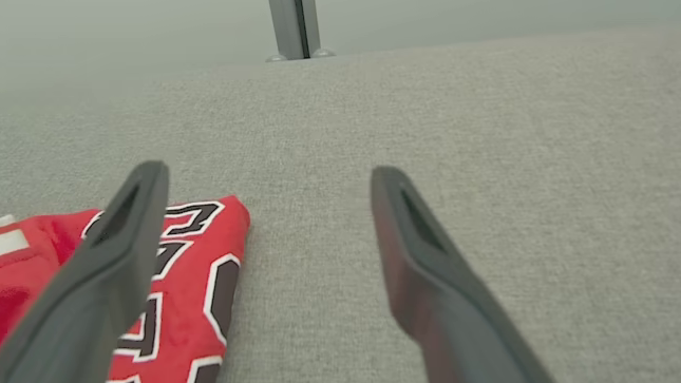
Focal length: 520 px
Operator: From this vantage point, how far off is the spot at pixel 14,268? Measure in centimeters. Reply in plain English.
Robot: The z-distance from the camera to the spot at pixel 14,268 is 18 cm.
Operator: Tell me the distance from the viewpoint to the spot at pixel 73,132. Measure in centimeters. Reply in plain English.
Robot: From the viewpoint of this photo, the spot at pixel 73,132 is 37 cm away.
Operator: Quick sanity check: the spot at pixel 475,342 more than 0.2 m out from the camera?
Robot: no
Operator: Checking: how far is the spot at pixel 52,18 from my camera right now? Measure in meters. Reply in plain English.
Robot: The estimated depth of the spot at pixel 52,18 from the camera is 0.71 m.
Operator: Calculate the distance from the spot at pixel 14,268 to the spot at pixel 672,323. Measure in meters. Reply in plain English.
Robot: Going straight from the spot at pixel 14,268 to the spot at pixel 672,323 covers 0.25 m.
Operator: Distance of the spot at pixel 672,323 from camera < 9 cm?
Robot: no
